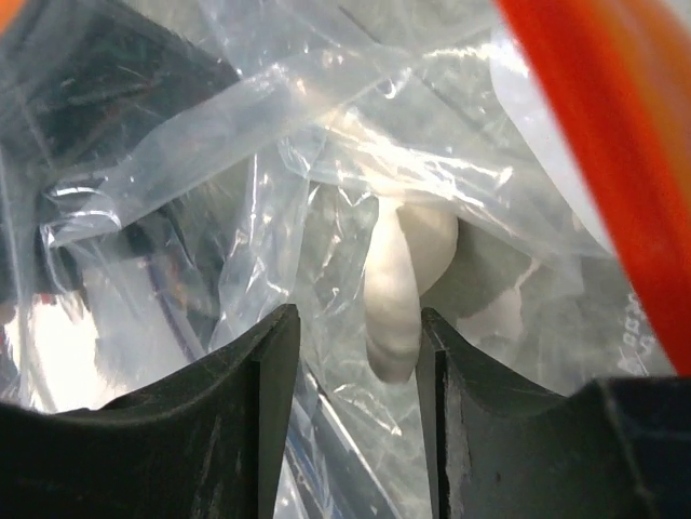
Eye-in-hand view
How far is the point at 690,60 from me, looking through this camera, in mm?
Around 94 millimetres.
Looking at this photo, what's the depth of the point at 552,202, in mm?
It's roughly 125 millimetres from the lens.
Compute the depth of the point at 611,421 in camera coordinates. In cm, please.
About 3.4 centimetres from the camera.
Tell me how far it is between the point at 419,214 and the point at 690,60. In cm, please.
Looks like 7.8 centimetres.
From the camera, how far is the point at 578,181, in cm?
I'd say 11.7 centimetres.
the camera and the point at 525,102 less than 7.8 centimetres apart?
No.
